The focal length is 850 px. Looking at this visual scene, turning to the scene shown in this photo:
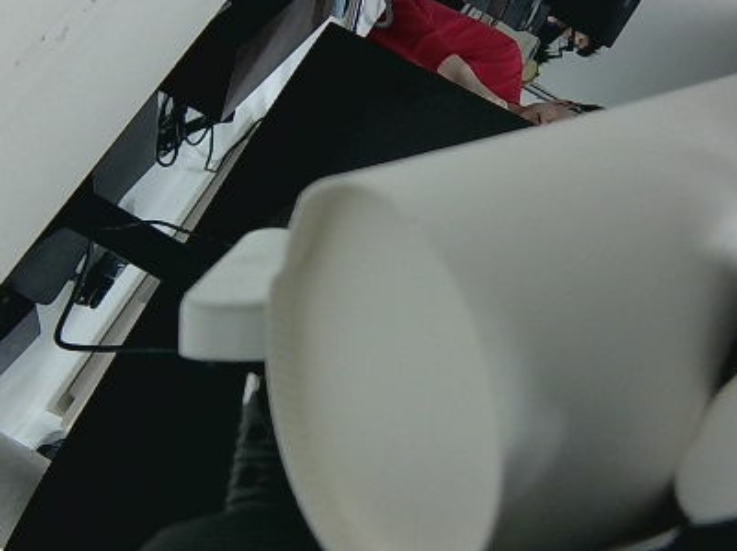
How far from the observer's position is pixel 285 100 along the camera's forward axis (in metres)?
0.761

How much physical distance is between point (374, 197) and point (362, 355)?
0.059 ft

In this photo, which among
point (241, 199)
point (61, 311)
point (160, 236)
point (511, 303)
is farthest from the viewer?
point (61, 311)

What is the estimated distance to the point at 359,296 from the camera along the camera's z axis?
3.72 inches

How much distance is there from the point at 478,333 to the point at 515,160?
0.078 ft

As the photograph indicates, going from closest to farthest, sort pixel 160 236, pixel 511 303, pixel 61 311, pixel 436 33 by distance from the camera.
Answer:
pixel 511 303
pixel 160 236
pixel 61 311
pixel 436 33

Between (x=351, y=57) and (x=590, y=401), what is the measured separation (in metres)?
0.720

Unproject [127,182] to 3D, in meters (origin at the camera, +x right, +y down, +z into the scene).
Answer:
(-0.198, -0.077, 0.713)

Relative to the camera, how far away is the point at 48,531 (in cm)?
70.9

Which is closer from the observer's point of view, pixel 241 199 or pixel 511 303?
pixel 511 303

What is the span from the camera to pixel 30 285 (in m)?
0.719

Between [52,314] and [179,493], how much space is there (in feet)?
0.809

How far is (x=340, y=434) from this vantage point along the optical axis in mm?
99

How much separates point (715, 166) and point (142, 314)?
0.672 m

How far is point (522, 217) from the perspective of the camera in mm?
89

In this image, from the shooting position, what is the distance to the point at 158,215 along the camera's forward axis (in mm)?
944

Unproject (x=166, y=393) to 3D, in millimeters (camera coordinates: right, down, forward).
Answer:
(-165, 97, 713)

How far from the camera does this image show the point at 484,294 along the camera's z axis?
8.4cm

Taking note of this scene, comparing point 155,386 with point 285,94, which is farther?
point 285,94

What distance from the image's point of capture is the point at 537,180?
9.3 cm

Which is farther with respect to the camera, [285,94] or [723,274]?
[285,94]

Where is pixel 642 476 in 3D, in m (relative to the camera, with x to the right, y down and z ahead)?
(0.029, 0.021, 0.089)

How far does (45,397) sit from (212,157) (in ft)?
1.042
